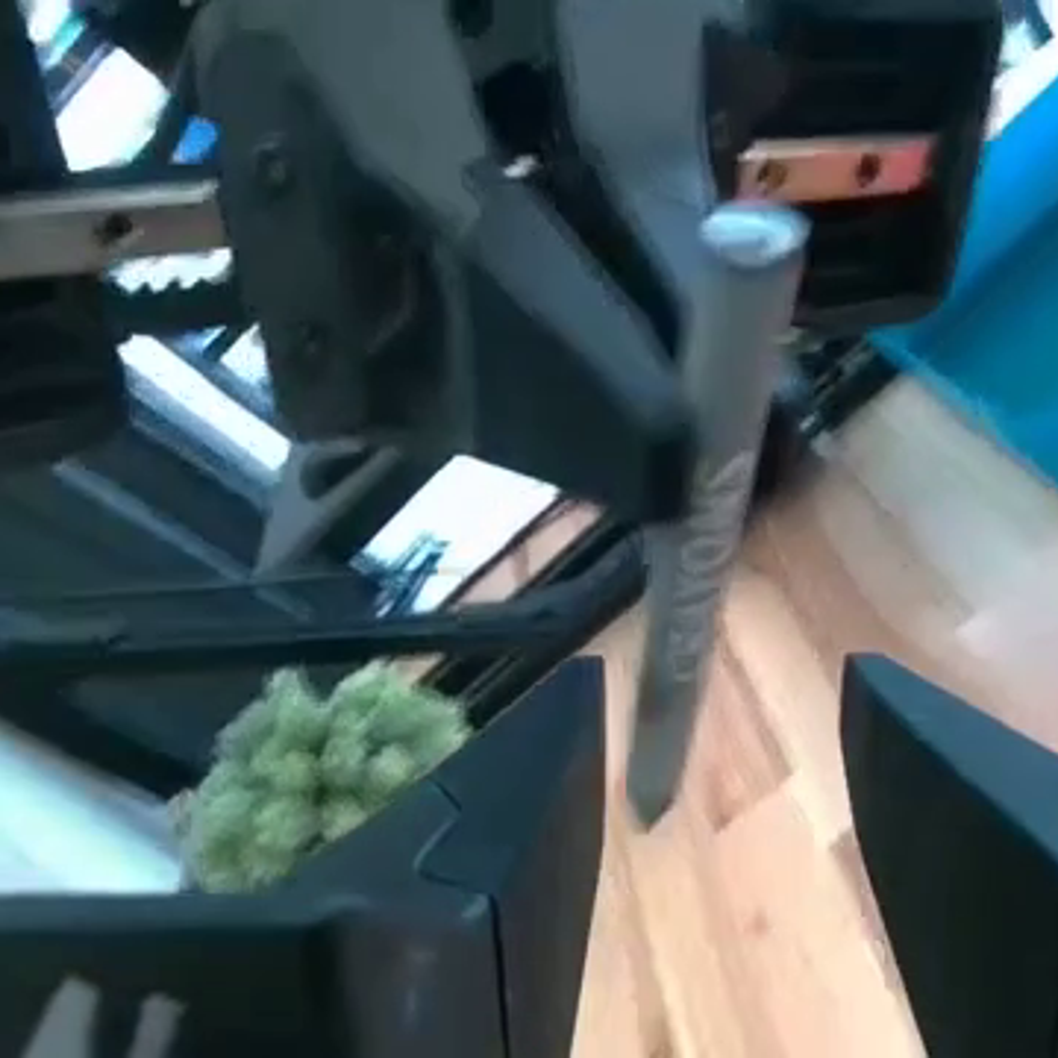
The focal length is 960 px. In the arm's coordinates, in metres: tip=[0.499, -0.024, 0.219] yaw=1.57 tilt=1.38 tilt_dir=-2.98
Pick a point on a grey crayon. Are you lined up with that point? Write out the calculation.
Grey crayon: pixel (697, 504)
Spot straight below the gripper: right of the image
Gap right in the image ≈ 0.013 m (as if seen from straight overhead; perspective puts the point's pixel left of the landing spot)
Gap up in the image ≈ 0.001 m
Image right, in the arm's axes = (cos(yaw), sin(yaw)) = (cos(1.57), sin(1.57)) = (0.001, 1.000)
Image up, in the arm's axes = (-sin(yaw), cos(yaw)) = (-1.000, 0.001)
Move = gap right · image right + gap up · image up = 0.013 · (0.001, 1.000) + 0.001 · (-1.000, 0.001) = (-0.001, 0.013) m
New position = tip + move = (0.499, -0.024) + (-0.001, 0.013) = (0.498, -0.011) m
Distance to move = √((-0.001)² + 0.013²) = 0.013 m
Lined up (within 0.02 m)? 0.013 < 0.02, so yes
